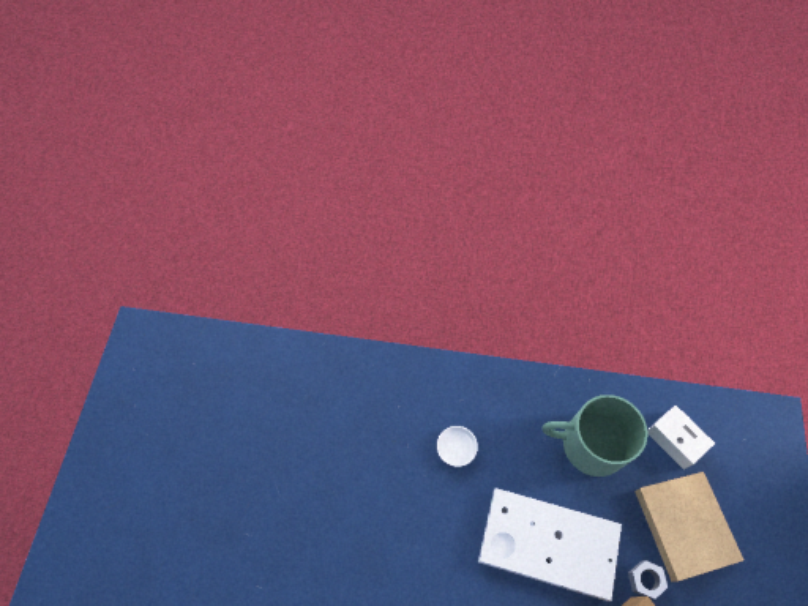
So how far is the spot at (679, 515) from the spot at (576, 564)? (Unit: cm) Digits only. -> 15.4
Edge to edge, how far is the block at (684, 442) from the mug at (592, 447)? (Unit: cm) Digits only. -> 3.1
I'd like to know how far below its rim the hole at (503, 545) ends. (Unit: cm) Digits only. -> 0.6
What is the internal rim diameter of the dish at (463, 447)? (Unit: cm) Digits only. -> 5.3
